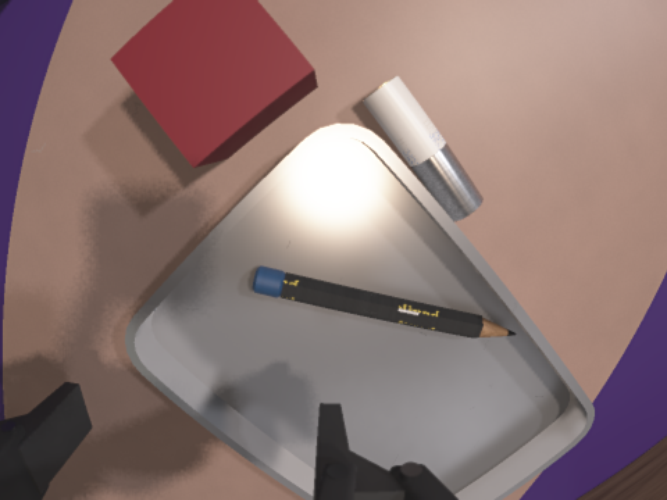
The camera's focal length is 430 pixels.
**Question:** how much sideways and how much vertical for the gripper to target the spot at <606, 57>
Give it in cm.
**Answer:** 14.7 cm to the right; 11.5 cm up

**Question:** Fingers closer to the battery at <424, 149> or the tray at <359, 363>?
**Answer:** the tray

**Question:** What does the arm have to do, in the gripper's frame, to bring its fingertips to the cube at <214, 74> (cm)?
**Answer:** 1.1 cm to the right; 9.3 cm up; 0.9 cm forward

